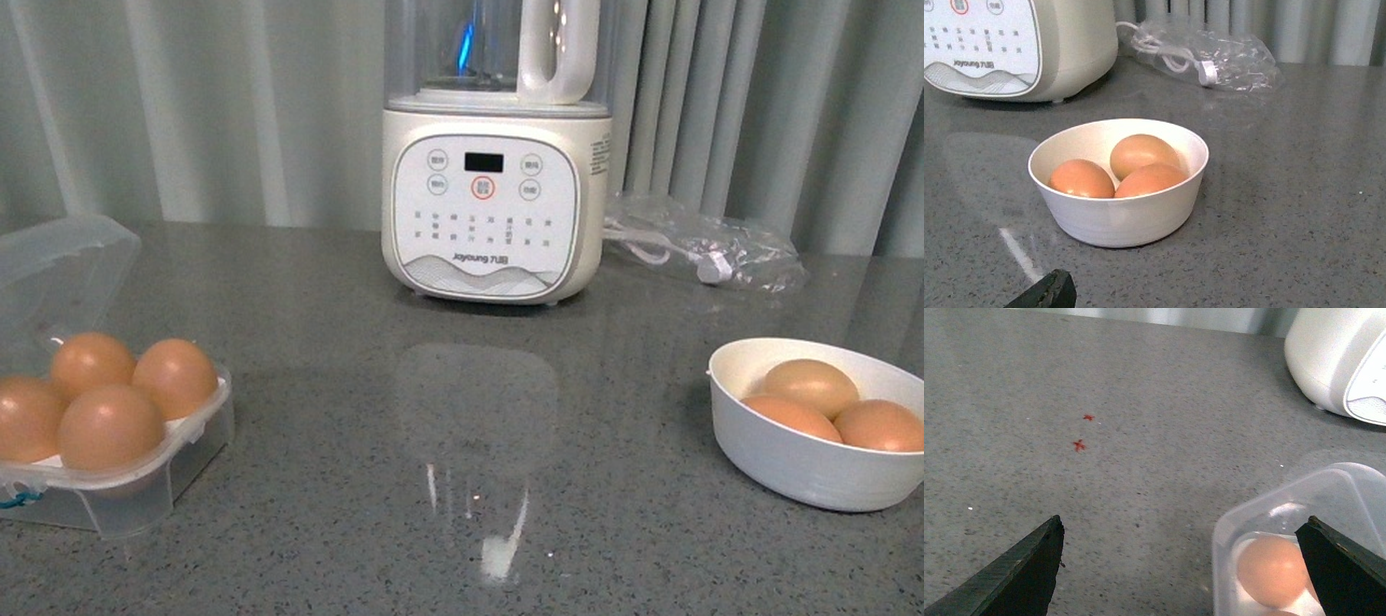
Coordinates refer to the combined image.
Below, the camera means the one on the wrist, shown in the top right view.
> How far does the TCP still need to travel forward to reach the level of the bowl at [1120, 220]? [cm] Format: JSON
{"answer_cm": 13.1}
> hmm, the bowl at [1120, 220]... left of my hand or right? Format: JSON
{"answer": "left"}
